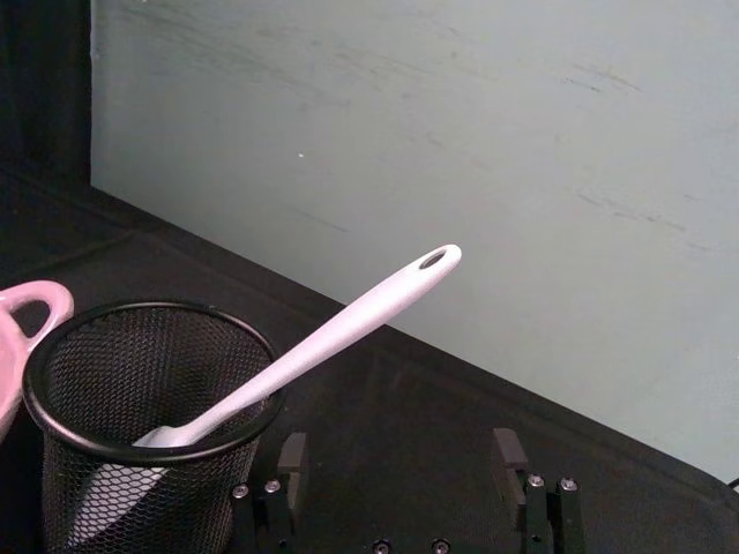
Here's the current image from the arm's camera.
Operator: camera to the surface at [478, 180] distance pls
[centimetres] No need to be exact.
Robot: 66 centimetres
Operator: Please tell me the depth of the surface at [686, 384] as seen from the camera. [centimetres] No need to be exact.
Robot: 68 centimetres
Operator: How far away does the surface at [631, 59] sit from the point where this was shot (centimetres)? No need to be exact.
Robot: 55 centimetres
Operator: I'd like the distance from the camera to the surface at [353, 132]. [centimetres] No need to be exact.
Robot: 69 centimetres
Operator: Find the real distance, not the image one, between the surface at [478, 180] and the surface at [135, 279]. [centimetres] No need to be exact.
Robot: 47 centimetres
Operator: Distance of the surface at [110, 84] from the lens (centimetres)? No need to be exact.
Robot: 79 centimetres
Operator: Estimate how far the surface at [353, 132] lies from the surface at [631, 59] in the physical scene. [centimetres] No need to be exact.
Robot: 37 centimetres
